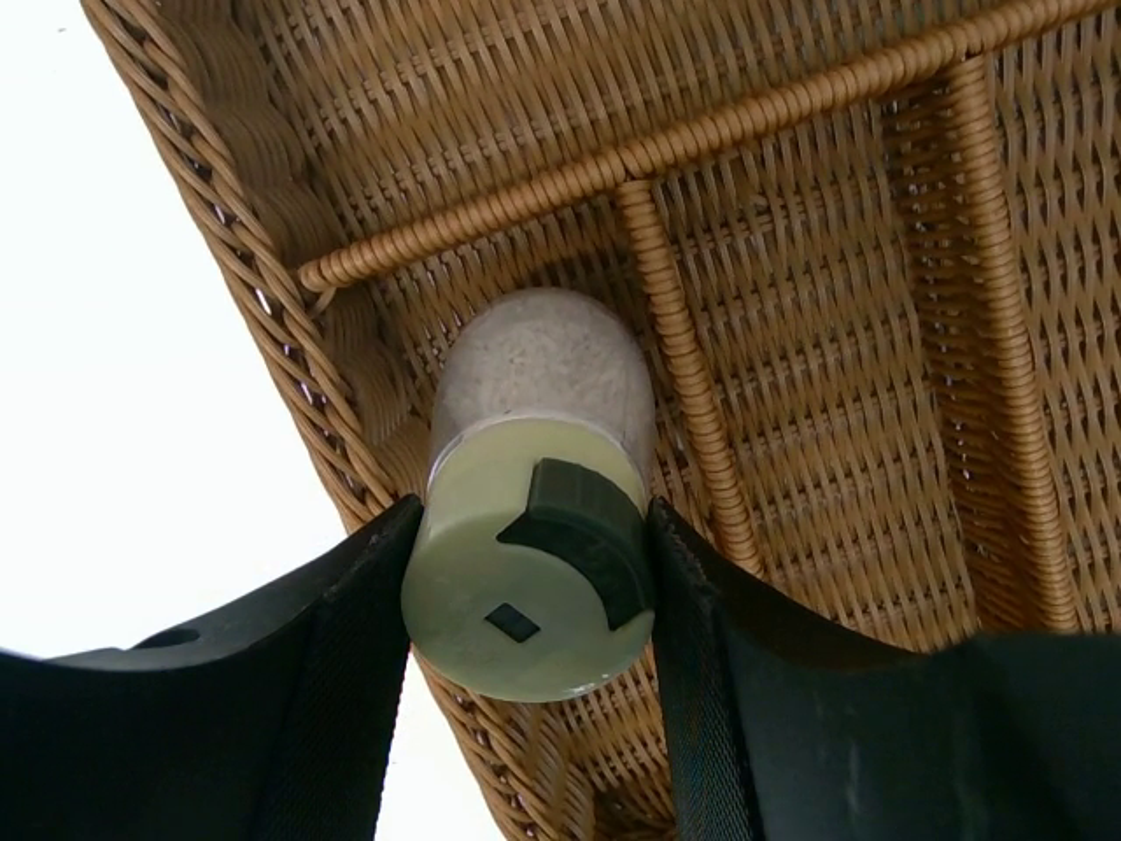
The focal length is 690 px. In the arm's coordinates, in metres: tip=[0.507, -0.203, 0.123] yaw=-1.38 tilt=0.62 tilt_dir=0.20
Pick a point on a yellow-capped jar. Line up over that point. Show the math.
Yellow-capped jar: pixel (540, 377)
Spot straight below the gripper: (532, 503)
Error right in the picture ≈ 0.001 m
Error up in the picture ≈ 0.027 m
Picture right, in the arm's axes = (cos(yaw), sin(yaw)) = (cos(-1.38), sin(-1.38)) = (0.190, -0.982)
Picture up, in the arm's axes = (-sin(yaw), cos(yaw)) = (0.982, 0.190)
Move = error right · picture right + error up · picture up = 0.001 · (0.190, -0.982) + 0.027 · (0.982, 0.190) = (0.027, 0.004) m
Goal = tip + move = (0.507, -0.203) + (0.027, 0.004) = (0.534, -0.199) m
Length of the move = √(0.027² + 0.004²) = 0.027 m
Already lined up (within 0.02 m)? 0.027 ≥ 0.02, so no
